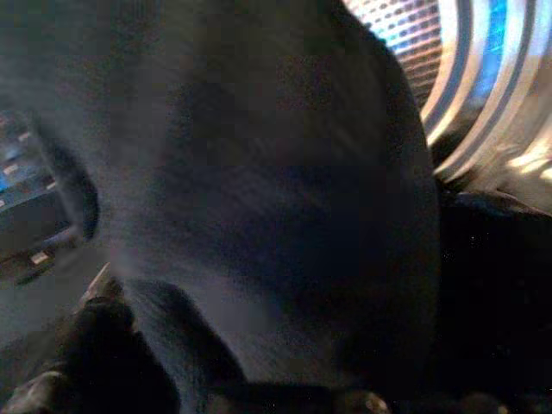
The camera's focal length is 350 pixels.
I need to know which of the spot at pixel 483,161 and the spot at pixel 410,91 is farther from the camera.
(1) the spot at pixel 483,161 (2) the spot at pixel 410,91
(1)
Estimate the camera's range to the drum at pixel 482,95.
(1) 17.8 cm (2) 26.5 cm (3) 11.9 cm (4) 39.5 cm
(4)
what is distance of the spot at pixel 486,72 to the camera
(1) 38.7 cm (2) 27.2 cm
(1)
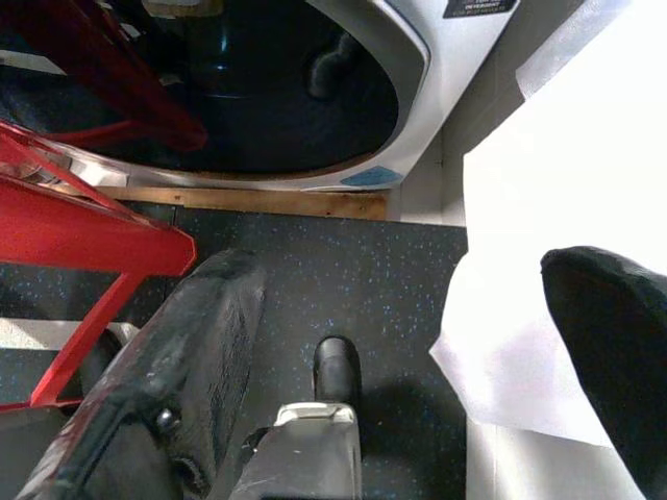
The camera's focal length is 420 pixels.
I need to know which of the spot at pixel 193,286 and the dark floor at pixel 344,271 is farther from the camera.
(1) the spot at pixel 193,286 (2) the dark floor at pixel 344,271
(2)
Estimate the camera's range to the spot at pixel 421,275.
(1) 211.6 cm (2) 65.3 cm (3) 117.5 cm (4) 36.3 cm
(2)
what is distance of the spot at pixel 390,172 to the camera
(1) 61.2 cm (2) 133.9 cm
(1)
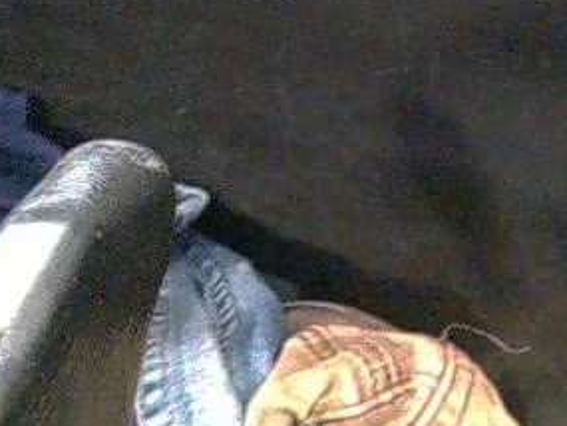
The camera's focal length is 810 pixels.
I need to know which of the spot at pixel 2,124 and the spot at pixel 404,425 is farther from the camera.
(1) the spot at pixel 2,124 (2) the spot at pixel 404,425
(1)
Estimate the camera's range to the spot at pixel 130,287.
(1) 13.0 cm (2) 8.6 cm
(2)
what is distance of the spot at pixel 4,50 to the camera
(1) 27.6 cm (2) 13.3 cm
(1)
